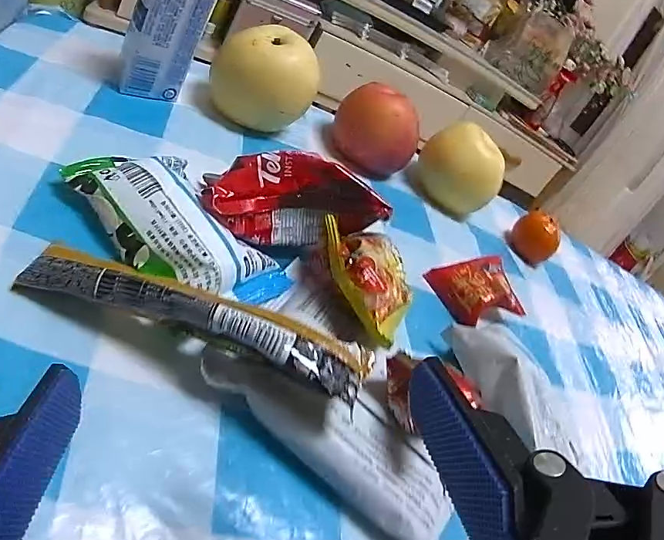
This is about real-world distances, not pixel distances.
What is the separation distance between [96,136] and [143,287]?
14.5 cm

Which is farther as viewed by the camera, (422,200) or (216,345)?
(422,200)

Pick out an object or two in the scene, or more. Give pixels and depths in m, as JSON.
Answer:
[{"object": "long black-and-gold foil wrapper", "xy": [190, 316], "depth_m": 0.163}]

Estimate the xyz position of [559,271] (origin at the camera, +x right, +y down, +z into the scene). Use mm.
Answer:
(257, 5, 488)

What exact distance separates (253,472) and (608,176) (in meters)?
1.936

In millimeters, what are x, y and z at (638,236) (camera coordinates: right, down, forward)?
(1505, -131, 1944)

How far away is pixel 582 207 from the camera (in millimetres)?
1742

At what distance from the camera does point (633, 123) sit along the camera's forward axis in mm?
1540

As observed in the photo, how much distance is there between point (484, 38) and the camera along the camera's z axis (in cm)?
146.6

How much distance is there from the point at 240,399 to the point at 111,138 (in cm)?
17.8

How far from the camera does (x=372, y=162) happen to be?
0.375m

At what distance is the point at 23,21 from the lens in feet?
0.970

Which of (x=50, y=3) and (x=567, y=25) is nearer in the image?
(x=50, y=3)

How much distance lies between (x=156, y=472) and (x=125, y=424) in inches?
0.86

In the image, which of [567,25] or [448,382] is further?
[567,25]

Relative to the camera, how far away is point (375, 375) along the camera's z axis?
8.34 inches

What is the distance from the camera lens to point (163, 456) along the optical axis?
159 mm

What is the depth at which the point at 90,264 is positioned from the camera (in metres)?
0.166
